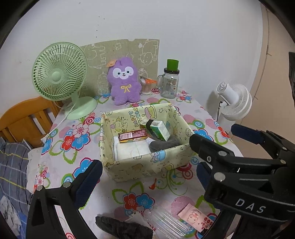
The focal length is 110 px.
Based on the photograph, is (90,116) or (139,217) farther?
(90,116)

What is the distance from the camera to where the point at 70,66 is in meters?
0.247

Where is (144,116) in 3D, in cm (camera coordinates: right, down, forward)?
(-1.3, -3.5, 31.3)

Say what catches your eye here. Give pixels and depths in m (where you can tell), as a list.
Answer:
- wooden chair (22, 117)
- yellow cartoon-print fabric box (147, 162): 0.190 m
- green carton (157, 128): 0.265 m
- grey cloth (164, 143): 0.266 m
- clear plastic pack (166, 220)
- swab holder (146, 86): 0.518 m

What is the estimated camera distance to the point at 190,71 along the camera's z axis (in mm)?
598

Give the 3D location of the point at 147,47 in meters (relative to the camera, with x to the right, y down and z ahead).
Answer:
(-0.008, -0.396, 0.453)

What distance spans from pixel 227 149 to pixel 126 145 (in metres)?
0.248

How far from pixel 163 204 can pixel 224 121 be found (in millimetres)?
1245

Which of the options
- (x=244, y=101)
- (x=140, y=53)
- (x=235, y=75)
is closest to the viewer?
(x=140, y=53)

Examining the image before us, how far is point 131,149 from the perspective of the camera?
278 mm

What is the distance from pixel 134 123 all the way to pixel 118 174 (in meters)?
0.159

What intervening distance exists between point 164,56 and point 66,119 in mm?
567

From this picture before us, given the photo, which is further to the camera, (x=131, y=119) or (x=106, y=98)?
(x=106, y=98)

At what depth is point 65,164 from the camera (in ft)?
0.850

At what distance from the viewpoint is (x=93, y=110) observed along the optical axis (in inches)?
17.69

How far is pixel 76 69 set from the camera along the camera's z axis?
26.9 cm

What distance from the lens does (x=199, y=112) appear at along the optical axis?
456mm

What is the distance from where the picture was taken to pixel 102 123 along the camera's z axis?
246mm
